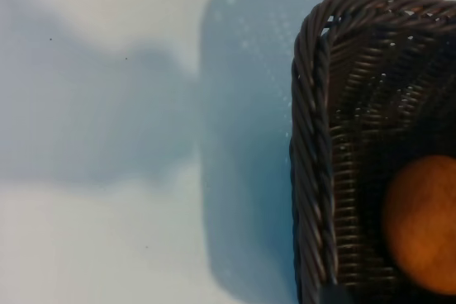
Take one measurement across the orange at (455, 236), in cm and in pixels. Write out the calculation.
Physical size ≈ 7.8 cm
Endpoints: (455, 159), (455, 294)
Size in pixels = 294 − 159 = 135 px
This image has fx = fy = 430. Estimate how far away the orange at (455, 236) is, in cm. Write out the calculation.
Depth = focal length × physical size ÷ size in pixels = 430 × 7.8 ÷ 135 = 24.8 cm
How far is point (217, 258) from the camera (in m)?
0.26
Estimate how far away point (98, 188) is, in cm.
25.0
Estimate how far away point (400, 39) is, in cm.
22.6
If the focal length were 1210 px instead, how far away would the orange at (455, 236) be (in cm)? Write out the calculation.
Depth = focal length × physical size ÷ size in pixels = 1210 × 7.8 ÷ 135 = 69.9 cm
